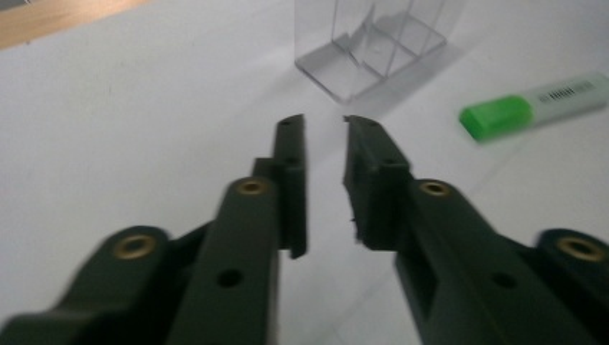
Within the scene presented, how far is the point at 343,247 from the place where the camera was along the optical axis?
6.44 inches

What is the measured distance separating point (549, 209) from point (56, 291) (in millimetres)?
264

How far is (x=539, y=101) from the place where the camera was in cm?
20.8

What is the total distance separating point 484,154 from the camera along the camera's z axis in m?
0.200

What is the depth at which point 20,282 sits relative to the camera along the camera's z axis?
147mm

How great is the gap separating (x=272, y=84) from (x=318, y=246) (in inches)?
4.92

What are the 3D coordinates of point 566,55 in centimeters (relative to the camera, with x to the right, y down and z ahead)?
(22.0, -9.9, 26.0)

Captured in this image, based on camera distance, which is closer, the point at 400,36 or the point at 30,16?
the point at 400,36

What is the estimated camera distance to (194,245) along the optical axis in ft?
0.243

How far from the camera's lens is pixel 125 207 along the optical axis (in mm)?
170

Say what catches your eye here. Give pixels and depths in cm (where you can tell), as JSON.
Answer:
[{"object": "clear plastic organiser", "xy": [374, 43]}, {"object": "green highlighter", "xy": [536, 104], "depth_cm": 20.7}]

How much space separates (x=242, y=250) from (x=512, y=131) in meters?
0.220

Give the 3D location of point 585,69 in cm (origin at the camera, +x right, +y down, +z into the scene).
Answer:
(22.7, -8.3, 25.1)

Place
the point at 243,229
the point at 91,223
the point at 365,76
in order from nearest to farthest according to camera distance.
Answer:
the point at 243,229
the point at 91,223
the point at 365,76

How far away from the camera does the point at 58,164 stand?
0.182 meters

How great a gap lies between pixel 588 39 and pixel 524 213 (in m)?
0.211

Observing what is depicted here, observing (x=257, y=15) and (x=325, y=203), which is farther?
(x=257, y=15)

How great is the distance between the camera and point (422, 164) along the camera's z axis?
0.194 m
